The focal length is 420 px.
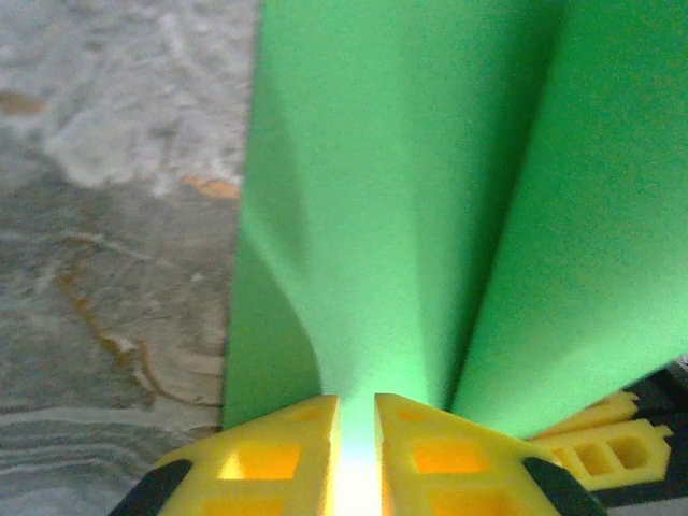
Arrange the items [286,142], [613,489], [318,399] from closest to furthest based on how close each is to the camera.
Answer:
[286,142] < [318,399] < [613,489]

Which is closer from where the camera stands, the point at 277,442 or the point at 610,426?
the point at 277,442

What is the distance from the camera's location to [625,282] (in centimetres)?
7.2

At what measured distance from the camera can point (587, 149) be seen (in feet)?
0.226

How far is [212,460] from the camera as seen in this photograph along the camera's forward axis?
63 millimetres

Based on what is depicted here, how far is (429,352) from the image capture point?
0.326 feet

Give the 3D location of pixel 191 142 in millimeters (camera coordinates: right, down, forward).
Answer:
(-20, -15, 53)

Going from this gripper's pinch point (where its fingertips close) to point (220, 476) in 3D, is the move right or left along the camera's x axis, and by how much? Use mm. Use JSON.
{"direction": "left", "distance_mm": 20}

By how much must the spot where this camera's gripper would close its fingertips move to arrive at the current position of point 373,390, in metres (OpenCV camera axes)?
(0.004, -0.005, 0.004)

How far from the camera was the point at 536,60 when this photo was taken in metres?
0.070

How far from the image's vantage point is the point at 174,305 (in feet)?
0.199

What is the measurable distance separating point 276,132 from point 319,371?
0.048 meters

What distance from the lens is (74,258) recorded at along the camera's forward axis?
0.050 meters

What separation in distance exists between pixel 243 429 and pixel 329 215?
40mm

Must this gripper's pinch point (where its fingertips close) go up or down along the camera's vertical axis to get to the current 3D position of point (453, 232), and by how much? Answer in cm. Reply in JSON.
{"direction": "up", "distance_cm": 4.0}

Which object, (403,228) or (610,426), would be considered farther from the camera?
(610,426)

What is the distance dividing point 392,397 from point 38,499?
5.9cm

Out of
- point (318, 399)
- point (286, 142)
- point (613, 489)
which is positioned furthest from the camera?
point (613, 489)

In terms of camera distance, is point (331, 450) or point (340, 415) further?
point (340, 415)

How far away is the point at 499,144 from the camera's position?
7.9 centimetres

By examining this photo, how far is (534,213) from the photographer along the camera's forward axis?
0.080 m

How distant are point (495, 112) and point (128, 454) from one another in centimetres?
8.4

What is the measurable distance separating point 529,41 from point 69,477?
9.7cm

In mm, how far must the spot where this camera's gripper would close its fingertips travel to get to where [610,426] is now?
95

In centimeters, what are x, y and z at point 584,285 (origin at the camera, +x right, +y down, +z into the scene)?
(4.3, 0.5, 7.7)

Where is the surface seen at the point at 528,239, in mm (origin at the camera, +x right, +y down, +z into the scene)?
(35, -4, 83)

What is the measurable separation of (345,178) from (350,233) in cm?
1.0
